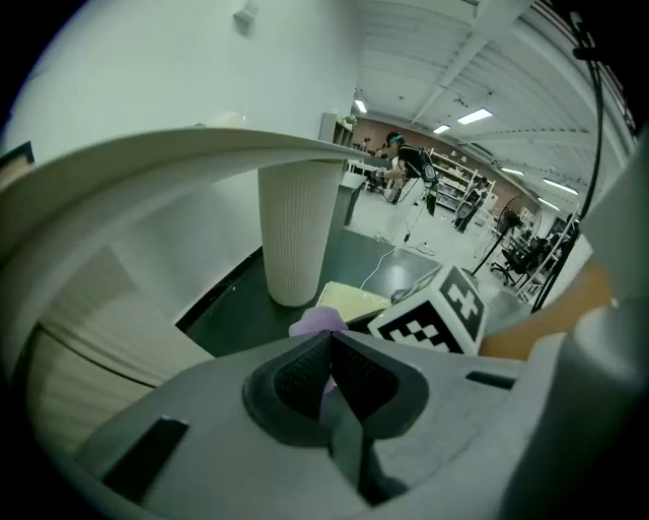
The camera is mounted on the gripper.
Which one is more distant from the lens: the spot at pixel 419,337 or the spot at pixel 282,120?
the spot at pixel 282,120
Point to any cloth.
319,324
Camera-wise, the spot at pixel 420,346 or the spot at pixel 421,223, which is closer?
the spot at pixel 420,346
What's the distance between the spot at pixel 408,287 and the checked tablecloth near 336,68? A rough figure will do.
not in frame
